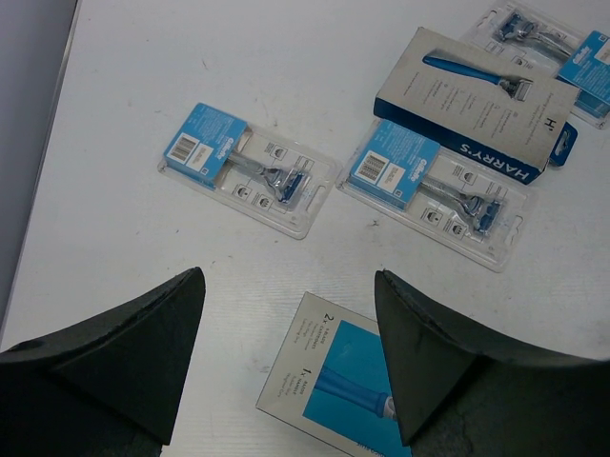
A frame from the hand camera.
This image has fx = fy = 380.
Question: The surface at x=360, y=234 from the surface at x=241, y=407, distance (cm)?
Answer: 20.7 cm

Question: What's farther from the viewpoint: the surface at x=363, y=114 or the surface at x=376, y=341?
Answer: the surface at x=363, y=114

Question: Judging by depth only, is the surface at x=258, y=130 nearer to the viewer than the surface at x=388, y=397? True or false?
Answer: false

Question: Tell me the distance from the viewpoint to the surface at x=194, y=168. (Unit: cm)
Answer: 41.0 cm

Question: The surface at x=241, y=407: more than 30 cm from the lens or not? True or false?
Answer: true

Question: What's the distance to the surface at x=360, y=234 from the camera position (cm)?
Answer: 39.6 cm

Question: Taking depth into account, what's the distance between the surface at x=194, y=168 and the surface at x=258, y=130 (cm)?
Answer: 8.9 cm

